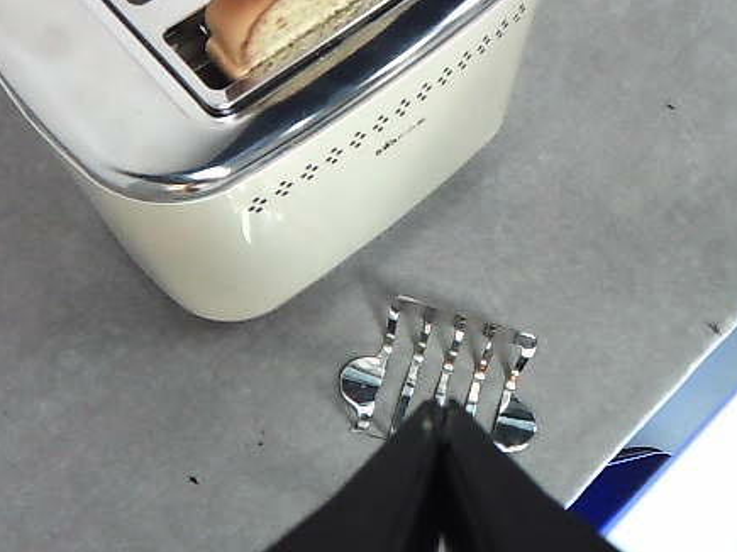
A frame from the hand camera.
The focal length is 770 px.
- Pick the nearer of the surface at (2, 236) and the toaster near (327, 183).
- the toaster near (327, 183)
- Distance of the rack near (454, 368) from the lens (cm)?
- roughly 45.5 centimeters
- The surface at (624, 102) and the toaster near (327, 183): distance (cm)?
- roughly 27.2 centimeters
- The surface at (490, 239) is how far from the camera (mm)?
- roughly 486 millimeters
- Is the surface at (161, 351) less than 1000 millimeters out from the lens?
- yes
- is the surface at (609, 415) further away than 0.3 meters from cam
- yes
